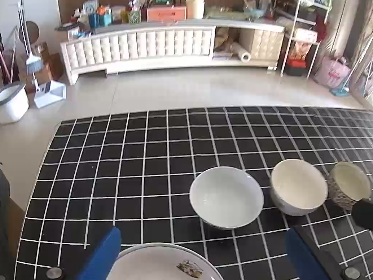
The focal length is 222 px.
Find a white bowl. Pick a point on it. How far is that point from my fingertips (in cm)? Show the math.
Where the fingertips would meet: pixel (201, 222), depth: about 13.1 cm
White bowl: pixel (226, 197), depth: about 38.4 cm
Ahead = object depth - fingertip depth = 38.4 - 13.1 = 25.3 cm
Right of the fingertips: about 4.3 cm
Down from the fingertips: about 2.3 cm
Straight-line distance = sqrt(ahead^2 + right^2 + down^2) = sqrt(25.3^2 + 4.3^2 + 2.3^2) = 25.8 cm
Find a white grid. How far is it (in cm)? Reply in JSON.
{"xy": [163, 153], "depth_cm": 46.8}
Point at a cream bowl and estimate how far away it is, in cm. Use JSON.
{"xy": [299, 186], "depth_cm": 40.9}
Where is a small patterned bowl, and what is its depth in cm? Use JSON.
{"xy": [349, 185], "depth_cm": 39.9}
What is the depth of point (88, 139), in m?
0.483
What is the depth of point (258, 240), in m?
0.353
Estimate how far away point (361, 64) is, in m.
1.576
